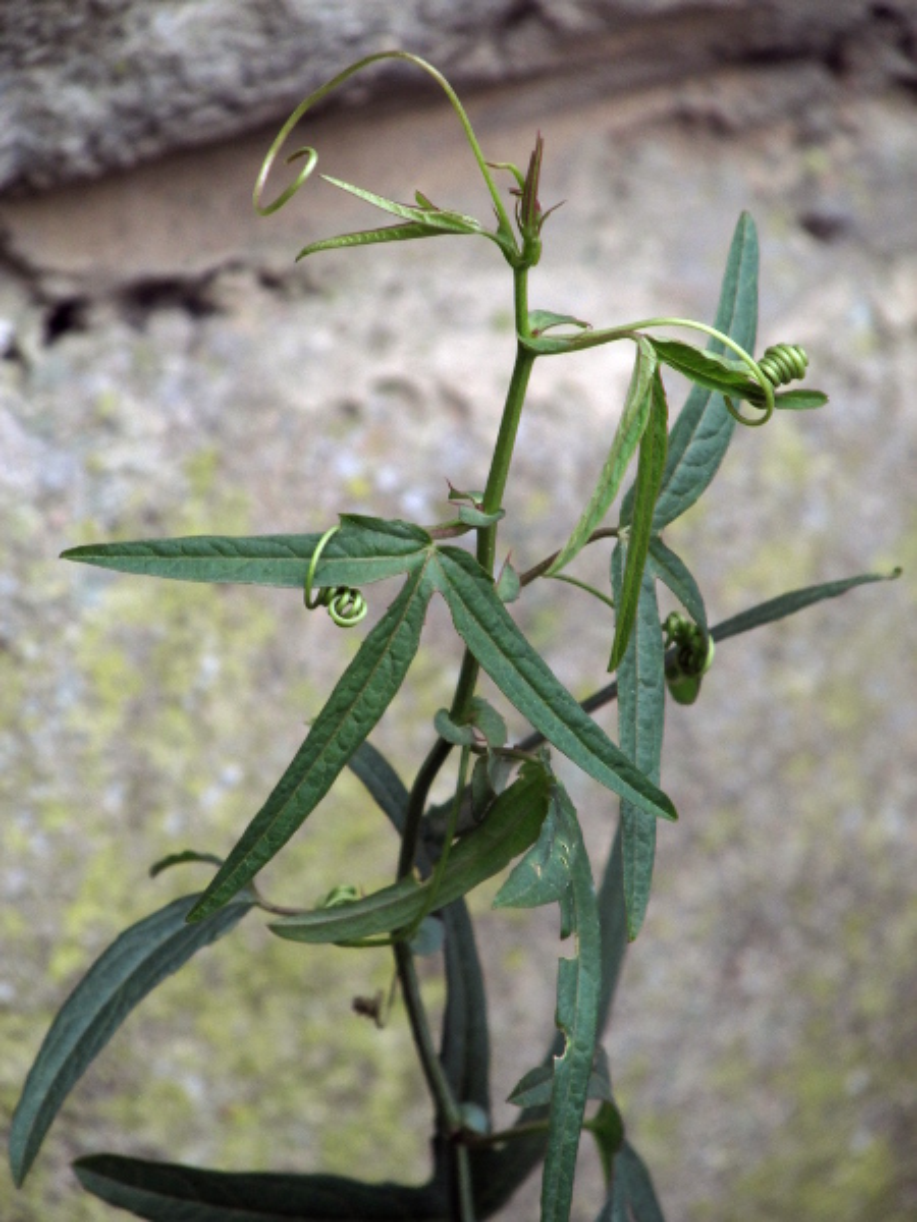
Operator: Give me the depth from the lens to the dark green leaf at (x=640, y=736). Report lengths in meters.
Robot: approx. 0.349 meters
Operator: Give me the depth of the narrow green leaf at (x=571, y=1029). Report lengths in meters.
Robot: approx. 0.351 meters
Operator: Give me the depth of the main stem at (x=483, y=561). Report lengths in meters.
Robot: approx. 0.339 meters
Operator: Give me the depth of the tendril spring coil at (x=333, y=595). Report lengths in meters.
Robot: approx. 0.328 meters
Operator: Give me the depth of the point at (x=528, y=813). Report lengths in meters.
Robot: approx. 0.349 meters
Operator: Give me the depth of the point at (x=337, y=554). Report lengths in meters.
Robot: approx. 0.322 meters
